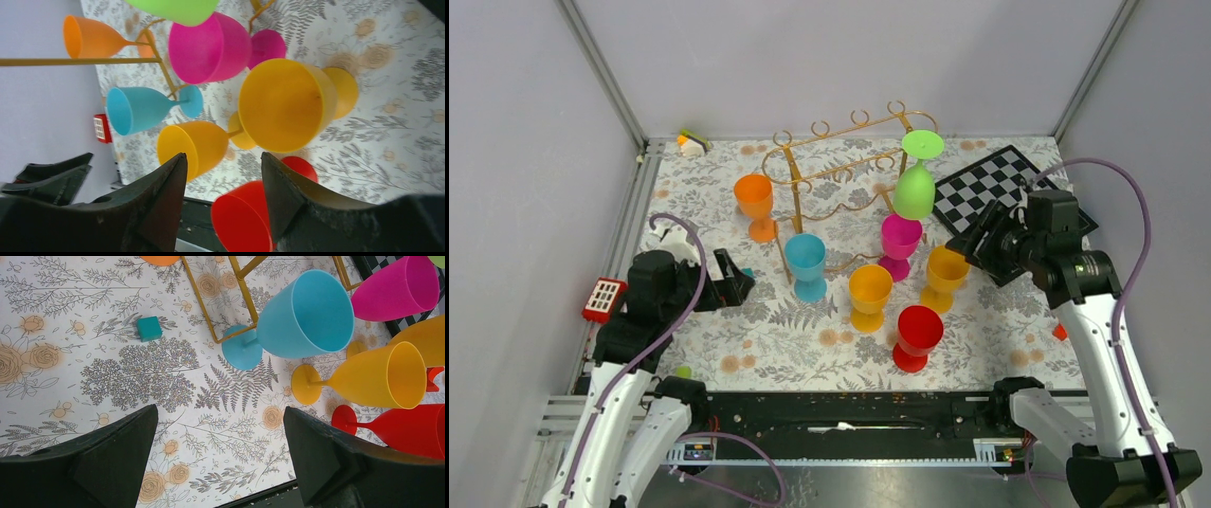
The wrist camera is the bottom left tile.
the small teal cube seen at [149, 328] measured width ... 29mm
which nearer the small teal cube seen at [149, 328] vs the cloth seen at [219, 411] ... The small teal cube
